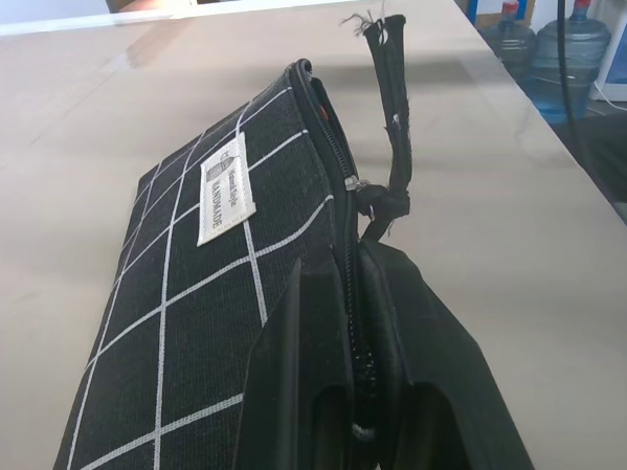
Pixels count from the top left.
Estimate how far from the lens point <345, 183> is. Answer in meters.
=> 0.120 meters
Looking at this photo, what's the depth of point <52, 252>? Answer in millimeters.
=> 257 millimeters
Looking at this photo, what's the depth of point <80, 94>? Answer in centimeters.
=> 46.5 centimeters
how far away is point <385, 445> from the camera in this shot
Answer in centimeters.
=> 6.4 centimeters
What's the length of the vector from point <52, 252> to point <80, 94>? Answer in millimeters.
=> 288 millimeters
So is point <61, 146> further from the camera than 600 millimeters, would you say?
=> no
